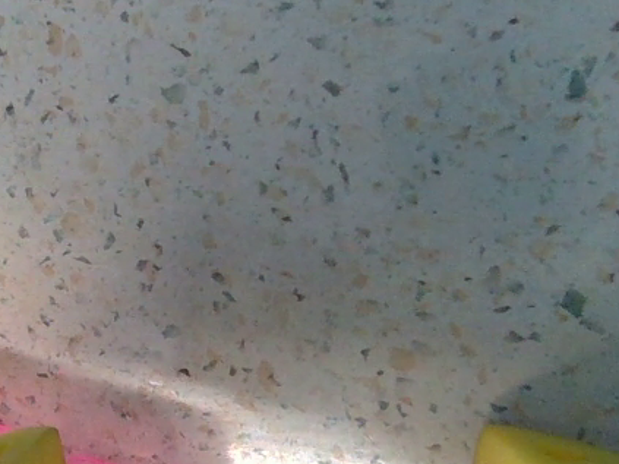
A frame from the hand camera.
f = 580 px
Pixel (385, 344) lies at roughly 0.096 metres from the camera.
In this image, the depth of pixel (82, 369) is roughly 0.112 metres.
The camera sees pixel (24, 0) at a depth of 0.101 metres.
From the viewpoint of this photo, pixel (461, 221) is 0.090 metres away.
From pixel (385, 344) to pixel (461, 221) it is 0.024 metres.
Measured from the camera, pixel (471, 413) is 0.094 metres away.
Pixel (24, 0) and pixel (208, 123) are 0.043 metres apart.
